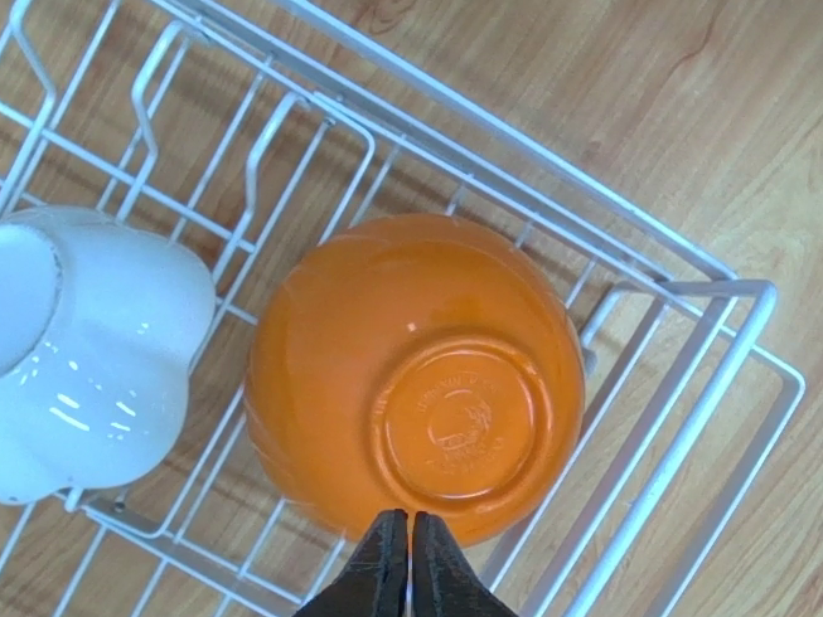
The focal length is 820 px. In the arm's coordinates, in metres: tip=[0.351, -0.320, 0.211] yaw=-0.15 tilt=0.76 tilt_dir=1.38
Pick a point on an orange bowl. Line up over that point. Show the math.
Orange bowl: pixel (416, 387)
Going straight down, the gripper lands at: (401, 461)
Error right in the picture ≈ 0.005 m
Error up in the picture ≈ 0.022 m
Picture right, in the arm's axes = (cos(yaw), sin(yaw)) = (cos(-0.15), sin(-0.15)) = (0.989, -0.149)
Picture up, in the arm's axes = (-sin(yaw), cos(yaw)) = (0.149, 0.989)
Move = error right × picture right + error up × picture up = 0.005 × (0.989, -0.149) + 0.022 × (0.149, 0.989) = (0.008, 0.021) m
Goal = tip + move = (0.351, -0.320) + (0.008, 0.021) = (0.359, -0.299) m
Length of the move = √(0.008² + 0.021²) = 0.022 m
Lined up already (within 0.02 m)? 0.022 ≥ 0.02, so no
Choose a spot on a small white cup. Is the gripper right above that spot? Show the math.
Small white cup: pixel (63, 305)
Going straight down, the gripper lands at: (401, 461)
Error right in the picture ≈ -0.092 m
Error up in the picture ≈ 0.044 m
Picture right, in the arm's axes = (cos(yaw), sin(yaw)) = (cos(-0.15), sin(-0.15)) = (0.989, -0.149)
Picture up, in the arm's axes = (-sin(yaw), cos(yaw)) = (0.149, 0.989)
Move = error right × picture right + error up × picture up = -0.092 × (0.989, -0.149) + 0.044 × (0.149, 0.989) = (-0.084, 0.057) m
Goal = tip + move = (0.351, -0.320) + (-0.084, 0.057) = (0.267, -0.263) m
Length of the move = √((-0.084)² + 0.057²) = 0.102 m
Lined up (within 0.02 m)? 0.102 ≥ 0.02, so no
